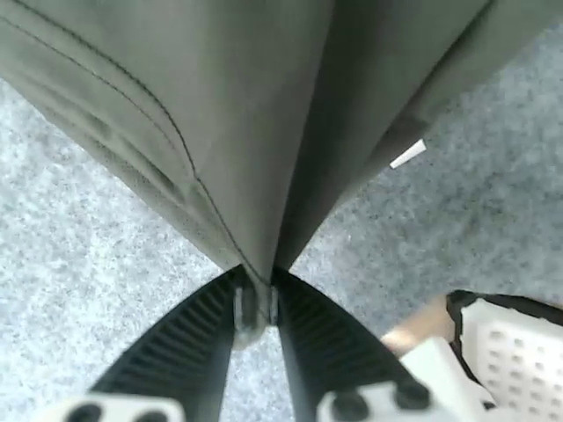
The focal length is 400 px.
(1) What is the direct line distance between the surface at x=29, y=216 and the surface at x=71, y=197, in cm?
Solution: 2.0 centimetres.
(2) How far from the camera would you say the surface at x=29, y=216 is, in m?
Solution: 0.156 metres.
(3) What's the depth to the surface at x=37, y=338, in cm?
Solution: 18.0 centimetres.
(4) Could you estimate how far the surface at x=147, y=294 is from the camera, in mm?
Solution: 170 millimetres.
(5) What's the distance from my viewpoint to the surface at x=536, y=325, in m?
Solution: 0.167 metres.
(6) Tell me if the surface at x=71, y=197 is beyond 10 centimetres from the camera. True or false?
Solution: True.
